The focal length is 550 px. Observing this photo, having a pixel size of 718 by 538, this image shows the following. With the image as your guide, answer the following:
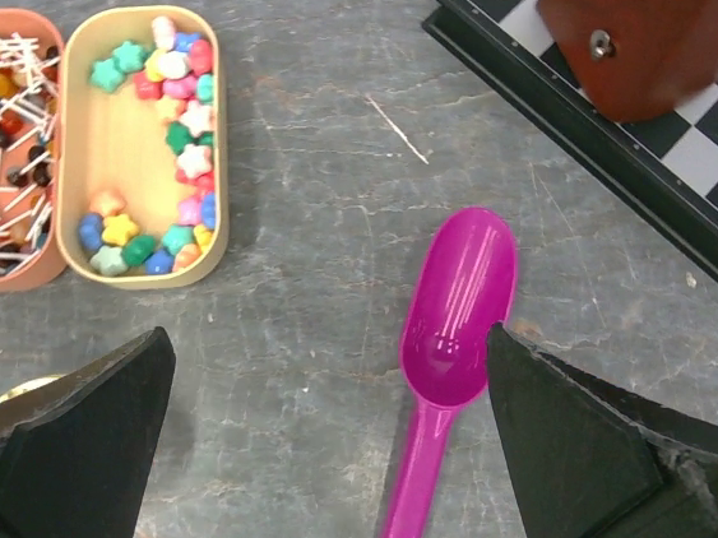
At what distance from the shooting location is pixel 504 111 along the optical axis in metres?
0.412

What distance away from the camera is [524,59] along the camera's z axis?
14.97 inches

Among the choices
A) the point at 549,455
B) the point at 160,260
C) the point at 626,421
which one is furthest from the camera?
the point at 160,260

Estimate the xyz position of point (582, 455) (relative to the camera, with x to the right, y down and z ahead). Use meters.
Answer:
(0.037, 0.031, 0.094)

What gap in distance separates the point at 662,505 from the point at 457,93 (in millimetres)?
378

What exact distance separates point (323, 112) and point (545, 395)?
1.087ft

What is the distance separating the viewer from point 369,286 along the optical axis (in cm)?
37.7

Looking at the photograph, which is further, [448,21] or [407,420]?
[448,21]

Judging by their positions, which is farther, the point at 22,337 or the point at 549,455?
the point at 22,337

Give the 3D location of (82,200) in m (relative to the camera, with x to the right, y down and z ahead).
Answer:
(-0.185, -0.046, 0.359)

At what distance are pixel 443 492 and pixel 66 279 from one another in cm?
28.7

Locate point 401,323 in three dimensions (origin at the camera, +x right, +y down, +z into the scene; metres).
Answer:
(0.028, 0.037, 0.373)

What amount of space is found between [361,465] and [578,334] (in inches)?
6.70

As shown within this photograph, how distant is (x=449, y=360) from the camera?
1.147 feet

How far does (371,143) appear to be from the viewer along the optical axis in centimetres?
40.0

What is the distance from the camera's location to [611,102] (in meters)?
0.362

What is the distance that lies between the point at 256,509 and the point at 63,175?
244mm

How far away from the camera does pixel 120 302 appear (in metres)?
0.365

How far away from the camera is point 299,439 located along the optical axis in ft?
1.156

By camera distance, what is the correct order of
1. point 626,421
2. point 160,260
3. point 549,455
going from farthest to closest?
point 160,260 → point 549,455 → point 626,421

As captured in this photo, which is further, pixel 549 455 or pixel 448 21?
pixel 448 21

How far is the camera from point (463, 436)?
0.359 metres

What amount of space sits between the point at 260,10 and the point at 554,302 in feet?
1.001
